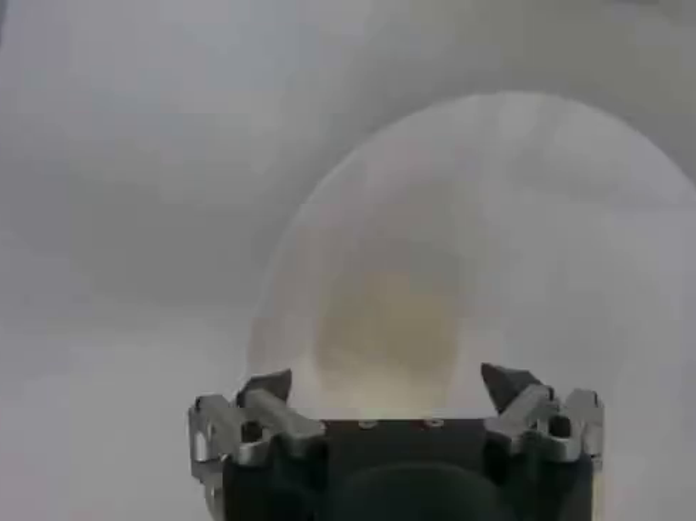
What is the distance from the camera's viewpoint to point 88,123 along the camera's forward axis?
0.233 m

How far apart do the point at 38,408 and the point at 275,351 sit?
0.391ft

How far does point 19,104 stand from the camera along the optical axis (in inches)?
8.95

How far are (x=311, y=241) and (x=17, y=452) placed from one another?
17.9 centimetres

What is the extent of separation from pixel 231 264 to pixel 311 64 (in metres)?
0.115

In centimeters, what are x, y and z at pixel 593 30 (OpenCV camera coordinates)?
(15.1, -14.2, 27.8)

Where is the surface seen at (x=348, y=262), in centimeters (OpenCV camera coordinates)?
(0.0, 0.1, 25.3)

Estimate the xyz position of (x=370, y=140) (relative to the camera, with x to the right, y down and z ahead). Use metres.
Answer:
(0.012, -0.063, 0.245)

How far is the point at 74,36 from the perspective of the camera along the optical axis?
0.756 feet

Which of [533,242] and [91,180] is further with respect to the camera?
[533,242]

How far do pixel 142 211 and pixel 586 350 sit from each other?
0.271 meters

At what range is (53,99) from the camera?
230mm

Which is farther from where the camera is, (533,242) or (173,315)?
(533,242)

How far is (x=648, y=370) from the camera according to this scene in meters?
0.293

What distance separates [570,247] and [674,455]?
16.7 cm

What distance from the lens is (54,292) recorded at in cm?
23.3

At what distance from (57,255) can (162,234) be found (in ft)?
0.165

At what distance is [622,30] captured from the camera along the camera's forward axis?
0.281 metres

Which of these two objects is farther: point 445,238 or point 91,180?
point 445,238

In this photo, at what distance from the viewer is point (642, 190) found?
0.270 m

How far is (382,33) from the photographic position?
10.06 inches
